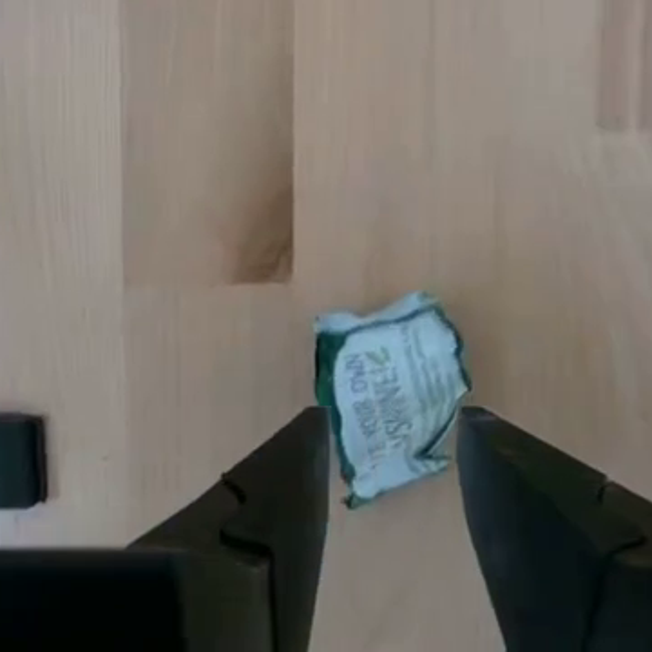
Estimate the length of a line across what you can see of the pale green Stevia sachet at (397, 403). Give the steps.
Physical size ≈ 3.9 cm
Edge pixels: (376, 311), (415, 479)
Size in pixels = sqrt((415 - 376)^2 + (479 - 311)^2) = 172 px
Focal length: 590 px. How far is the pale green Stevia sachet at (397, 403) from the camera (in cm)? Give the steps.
Depth = focal length * physical size / size in pixels = 590 * 3.9 / 172 = 13.4 cm
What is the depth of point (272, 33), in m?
0.139
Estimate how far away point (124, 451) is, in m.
0.155
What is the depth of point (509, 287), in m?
0.129
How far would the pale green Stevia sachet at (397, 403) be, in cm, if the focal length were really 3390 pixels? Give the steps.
Depth = focal length * physical size / size in pixels = 3390 * 3.9 / 172 = 76.9 cm
